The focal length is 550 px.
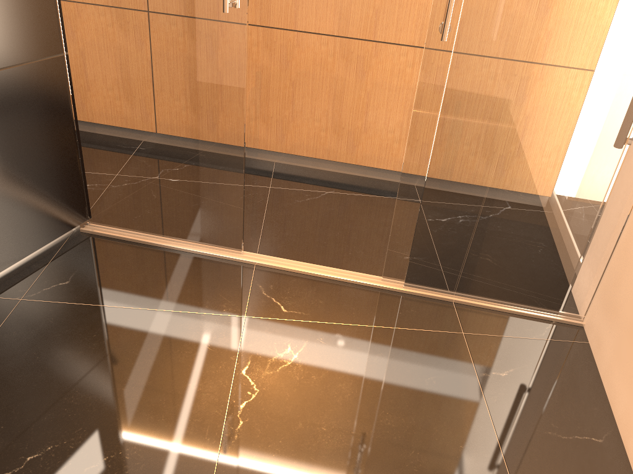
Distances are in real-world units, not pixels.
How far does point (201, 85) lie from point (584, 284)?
6.47ft

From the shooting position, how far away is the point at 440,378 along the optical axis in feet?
7.41

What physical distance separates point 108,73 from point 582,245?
2283 millimetres

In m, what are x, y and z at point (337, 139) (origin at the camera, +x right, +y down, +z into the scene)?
(0.14, -0.67, 3.74)

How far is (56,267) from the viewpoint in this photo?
2670 millimetres

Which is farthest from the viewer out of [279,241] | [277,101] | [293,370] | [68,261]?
[277,101]

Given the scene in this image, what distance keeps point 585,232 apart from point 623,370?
603mm

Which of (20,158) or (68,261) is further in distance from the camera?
(68,261)

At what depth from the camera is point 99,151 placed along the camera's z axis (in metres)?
2.73

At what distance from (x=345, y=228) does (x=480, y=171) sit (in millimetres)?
1055

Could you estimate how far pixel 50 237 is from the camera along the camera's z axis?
274cm

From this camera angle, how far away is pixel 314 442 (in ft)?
6.34

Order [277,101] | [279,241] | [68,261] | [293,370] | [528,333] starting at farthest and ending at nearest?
[277,101]
[279,241]
[68,261]
[528,333]
[293,370]

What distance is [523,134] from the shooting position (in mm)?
2251

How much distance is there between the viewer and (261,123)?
3793mm

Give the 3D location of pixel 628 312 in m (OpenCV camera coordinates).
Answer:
(1.25, 0.30, 2.19)

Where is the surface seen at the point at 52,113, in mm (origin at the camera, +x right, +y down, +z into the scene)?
(-1228, -573, 2547)

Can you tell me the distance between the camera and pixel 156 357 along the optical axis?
2.22 m

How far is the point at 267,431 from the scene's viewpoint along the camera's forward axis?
1.95 meters

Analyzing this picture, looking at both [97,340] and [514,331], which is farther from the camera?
[514,331]

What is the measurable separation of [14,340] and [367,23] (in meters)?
2.56

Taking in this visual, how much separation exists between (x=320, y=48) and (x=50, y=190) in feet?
5.96
